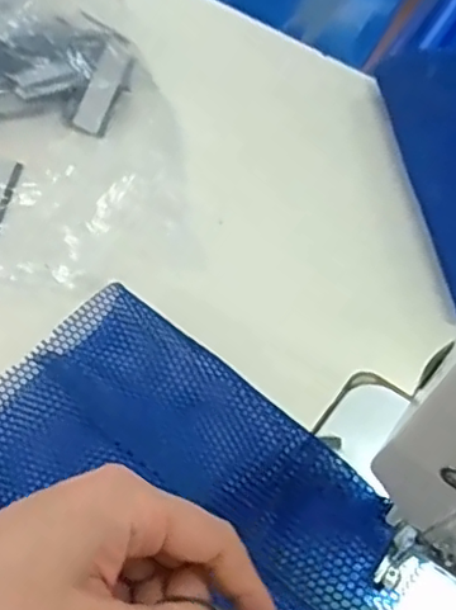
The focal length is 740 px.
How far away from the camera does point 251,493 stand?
0.359 metres

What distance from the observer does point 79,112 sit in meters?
0.491

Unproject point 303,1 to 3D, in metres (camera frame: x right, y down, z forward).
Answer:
(0.063, -0.274, 0.744)

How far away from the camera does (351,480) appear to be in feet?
1.213

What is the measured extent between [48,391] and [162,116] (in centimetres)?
21.2

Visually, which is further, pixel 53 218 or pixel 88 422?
pixel 53 218

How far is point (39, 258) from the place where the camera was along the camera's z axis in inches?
16.35

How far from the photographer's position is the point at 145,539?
237 millimetres

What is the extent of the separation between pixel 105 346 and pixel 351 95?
0.924 feet

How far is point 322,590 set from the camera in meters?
0.333

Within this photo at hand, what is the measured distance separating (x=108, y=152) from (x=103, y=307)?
4.57 inches

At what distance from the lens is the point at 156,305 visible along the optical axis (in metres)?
0.412

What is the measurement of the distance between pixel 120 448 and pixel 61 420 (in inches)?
1.33

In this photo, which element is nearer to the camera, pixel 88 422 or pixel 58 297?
pixel 88 422

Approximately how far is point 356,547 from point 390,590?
24mm

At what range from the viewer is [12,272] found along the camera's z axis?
406mm

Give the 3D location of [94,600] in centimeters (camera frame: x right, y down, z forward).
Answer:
(-4.3, 9.5, 22.2)

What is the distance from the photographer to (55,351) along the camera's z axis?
356 millimetres

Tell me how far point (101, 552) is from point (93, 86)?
1.136 ft

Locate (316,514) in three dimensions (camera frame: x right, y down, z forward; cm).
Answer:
(4.2, 10.2, 35.6)
